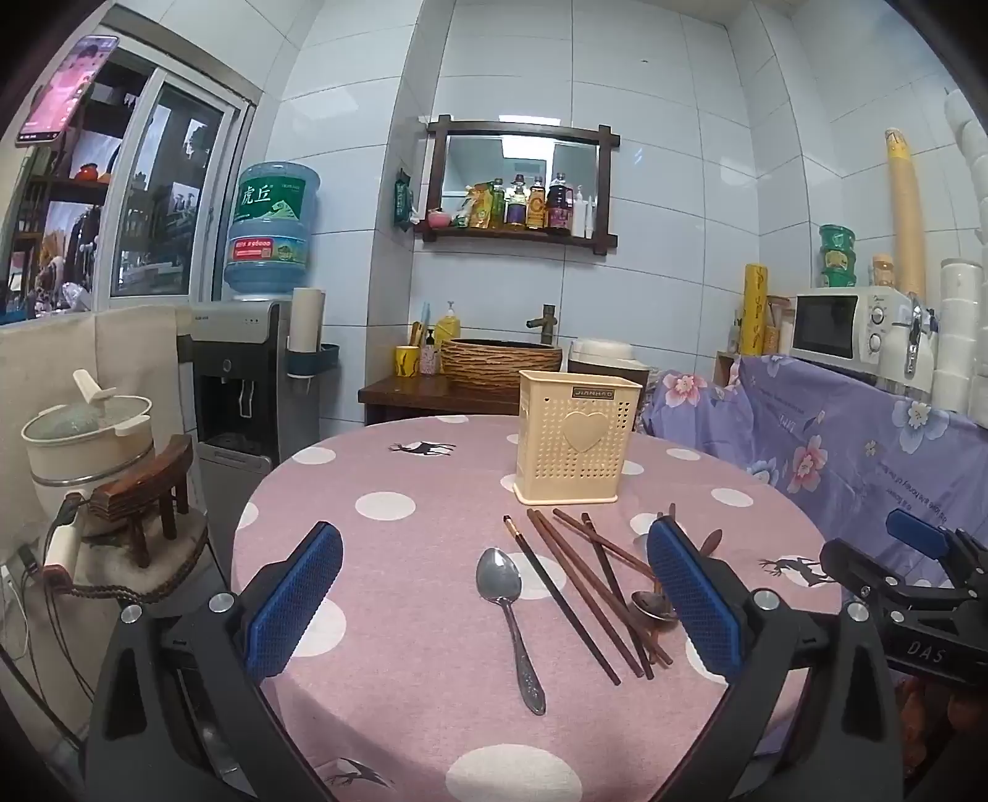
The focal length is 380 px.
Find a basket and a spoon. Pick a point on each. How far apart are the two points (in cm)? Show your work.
Basket: pixel (578, 419), depth ≈ 42.9 cm
Spoon: pixel (499, 580), depth ≈ 28.4 cm
Difference in the image plane ≈ 15.8 cm
Depth difference = 42.9 - 28.4 = 14.5 cm
Straight-line distance = sqrt(difference in the image plane^2 + depth difference^2) = sqrt(15.8^2 + 14.5^2) = 21.4 cm
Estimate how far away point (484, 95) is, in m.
1.199
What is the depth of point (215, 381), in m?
0.858
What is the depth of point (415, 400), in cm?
104.3
